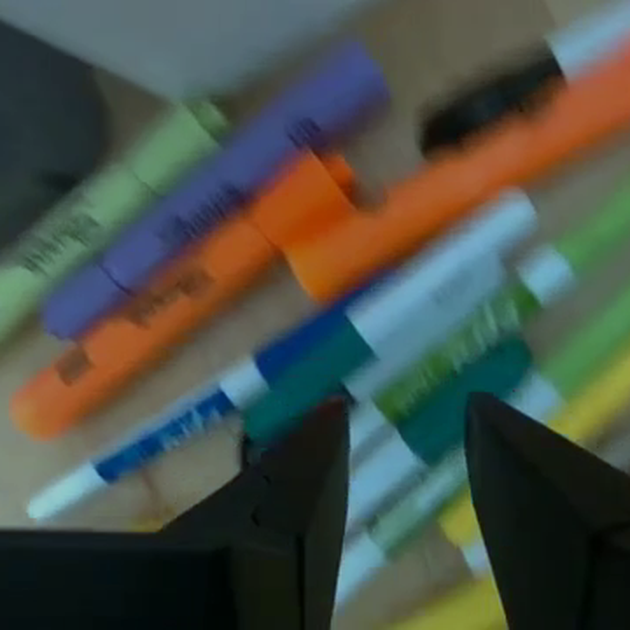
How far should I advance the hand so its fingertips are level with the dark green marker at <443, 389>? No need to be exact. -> 3 cm
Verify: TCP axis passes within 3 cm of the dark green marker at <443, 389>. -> yes
